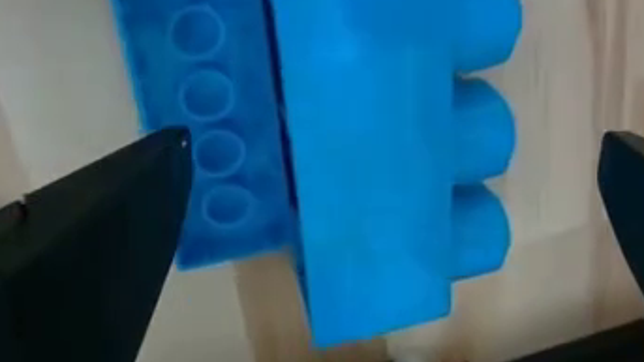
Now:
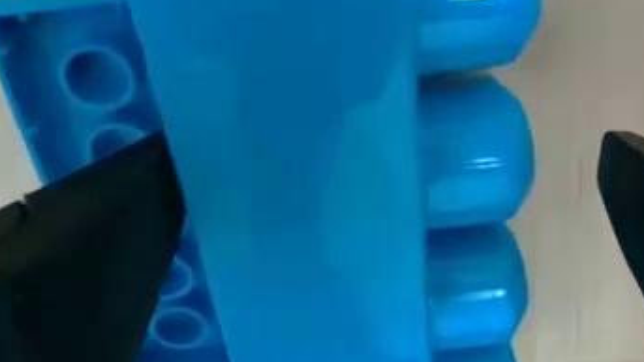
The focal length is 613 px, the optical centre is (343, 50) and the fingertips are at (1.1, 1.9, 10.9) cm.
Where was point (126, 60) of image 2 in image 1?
out of view
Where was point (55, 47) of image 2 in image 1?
out of view
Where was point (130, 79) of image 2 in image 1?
out of view
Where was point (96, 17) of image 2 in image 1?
out of view
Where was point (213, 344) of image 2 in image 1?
[258, 223]
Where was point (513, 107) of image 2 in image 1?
out of view
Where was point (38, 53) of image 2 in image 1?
out of view
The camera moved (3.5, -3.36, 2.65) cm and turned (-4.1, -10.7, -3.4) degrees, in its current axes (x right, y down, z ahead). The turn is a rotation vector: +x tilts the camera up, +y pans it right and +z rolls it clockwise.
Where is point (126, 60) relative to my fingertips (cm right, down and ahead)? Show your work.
Same point in image 1: out of view, so can't triangulate
Estimated depth ≈ 10.3 cm
Right of the camera = (x − centre x) × depth ÷ focal length = (126 − 343) × 10.3 ÷ 613 = -3.6 cm
Down from the camera = (y − centre y) × depth ÷ focal length = (60 − 50) × 10.3 ÷ 613 = 0.2 cm
From the fingertips = (right, down, depth) − fingertips = (-3.6, 0.2, 10.3) − (1.1, 1.9, 10.9) = (-4.7, -1.7, -0.6) cm
Is that point where the fingertips would close? maybe
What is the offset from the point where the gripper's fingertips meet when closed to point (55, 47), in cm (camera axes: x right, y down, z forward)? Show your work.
Same point in image 1: out of view, so can't triangulate
Estimated depth ≈ 10.5 cm
Right of the camera = (x − centre x) × depth ÷ focal length = (55 − 343) × 10.5 ÷ 613 = -4.9 cm
Down from the camera = (y − centre y) × depth ÷ focal length = (47 − 50) × 10.5 ÷ 613 = -0.1 cm
From the fingertips = (right, down, depth) − fingertips = (-4.9, -0.1, 10.5) − (1.1, 1.9, 10.9) = (-6.0, -2.0, -0.4) cm
Is that point where the fingertips would close? no
